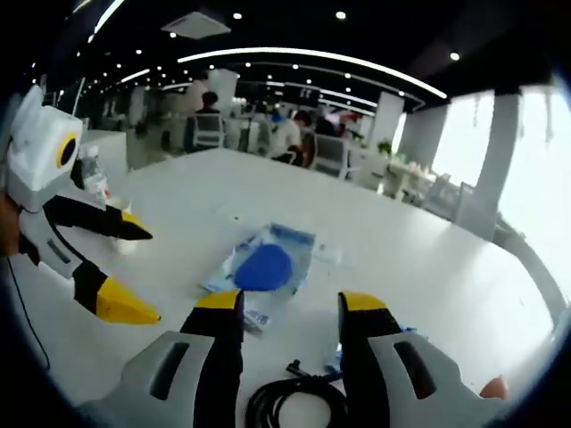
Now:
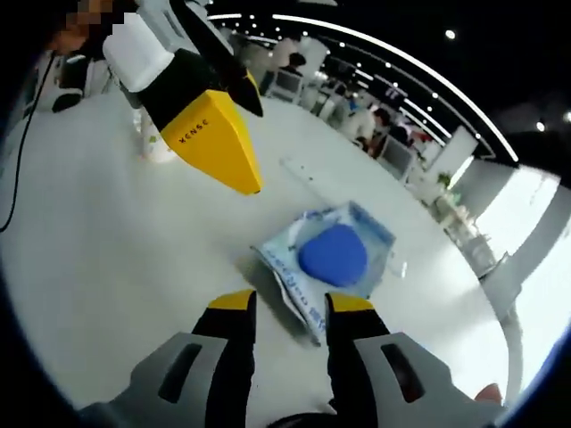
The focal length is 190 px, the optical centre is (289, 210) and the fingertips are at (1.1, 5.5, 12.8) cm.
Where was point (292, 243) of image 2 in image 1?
[228, 273]
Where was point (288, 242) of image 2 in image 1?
[225, 273]
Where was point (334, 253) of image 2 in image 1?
[261, 269]
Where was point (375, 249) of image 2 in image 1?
[297, 252]
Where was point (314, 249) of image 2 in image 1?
[245, 271]
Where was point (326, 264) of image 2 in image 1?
[257, 279]
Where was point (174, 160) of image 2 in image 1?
[133, 246]
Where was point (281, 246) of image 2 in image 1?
[220, 278]
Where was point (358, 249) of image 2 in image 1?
[281, 258]
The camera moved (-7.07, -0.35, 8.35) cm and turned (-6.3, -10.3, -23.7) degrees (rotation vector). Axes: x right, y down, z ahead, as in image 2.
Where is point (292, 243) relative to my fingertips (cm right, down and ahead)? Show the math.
Same point in image 1: (228, 273)
Lens distortion: too large to triangulate
Estimated depth: about 19.1 cm
Right of the camera = (x - centre x) * depth / focal length = (292 - 289) * 19.1 / 190 = 0.3 cm
Down from the camera = (y - centre y) * depth / focal length = (243 - 210) * 19.1 / 190 = 3.3 cm
From the fingertips = (right, down, depth) - fingertips = (0.3, 3.3, 19.1) - (1.1, 5.5, 12.8) = (-0.8, -2.2, 6.3) cm
Between the fingers? no
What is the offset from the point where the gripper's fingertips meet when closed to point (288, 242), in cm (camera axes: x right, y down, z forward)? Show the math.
Same point in image 1: (225, 273)
Lens distortion: too large to triangulate
Estimated depth: about 19.0 cm
Right of the camera = (x - centre x) * depth / focal length = (288 - 289) * 19.0 / 190 = -0.1 cm
Down from the camera = (y - centre y) * depth / focal length = (242 - 210) * 19.0 / 190 = 3.2 cm
From the fingertips = (right, down, depth) - fingertips = (-0.1, 3.2, 19.0) - (1.1, 5.5, 12.8) = (-1.2, -2.3, 6.2) cm
Between the fingers? no
